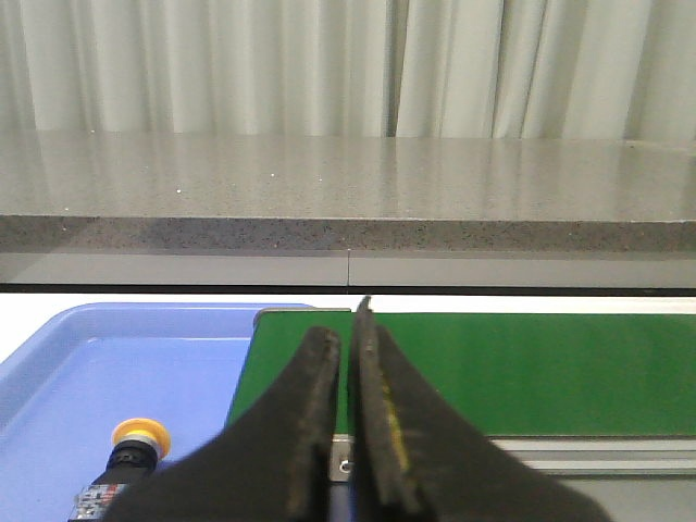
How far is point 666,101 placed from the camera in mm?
1199

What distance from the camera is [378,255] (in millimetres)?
631

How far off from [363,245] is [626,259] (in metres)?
0.31

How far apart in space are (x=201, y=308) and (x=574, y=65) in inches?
38.50

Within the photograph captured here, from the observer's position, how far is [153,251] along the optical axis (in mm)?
625

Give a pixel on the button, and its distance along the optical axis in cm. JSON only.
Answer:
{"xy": [128, 462], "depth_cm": 33.4}

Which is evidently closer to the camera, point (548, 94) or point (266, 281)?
point (266, 281)

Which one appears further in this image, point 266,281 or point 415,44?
point 415,44

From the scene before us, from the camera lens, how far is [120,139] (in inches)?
43.33

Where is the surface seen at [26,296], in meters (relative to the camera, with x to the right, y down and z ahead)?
(-0.372, 0.069, 0.622)

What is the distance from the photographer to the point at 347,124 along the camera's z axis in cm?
118.8

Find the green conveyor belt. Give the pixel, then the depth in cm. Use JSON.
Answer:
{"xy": [522, 371], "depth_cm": 36.7}

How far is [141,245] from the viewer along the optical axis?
24.37 inches

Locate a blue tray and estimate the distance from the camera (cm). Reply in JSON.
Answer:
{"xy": [132, 360], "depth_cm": 49.5}

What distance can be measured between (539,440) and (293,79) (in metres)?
0.99

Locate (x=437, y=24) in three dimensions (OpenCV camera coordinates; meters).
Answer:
(0.181, -0.434, 1.096)

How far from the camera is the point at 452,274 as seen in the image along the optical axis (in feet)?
2.10

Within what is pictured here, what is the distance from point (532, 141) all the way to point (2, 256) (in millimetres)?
981

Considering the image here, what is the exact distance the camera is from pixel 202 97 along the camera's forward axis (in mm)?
1164

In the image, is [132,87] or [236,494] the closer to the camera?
[236,494]
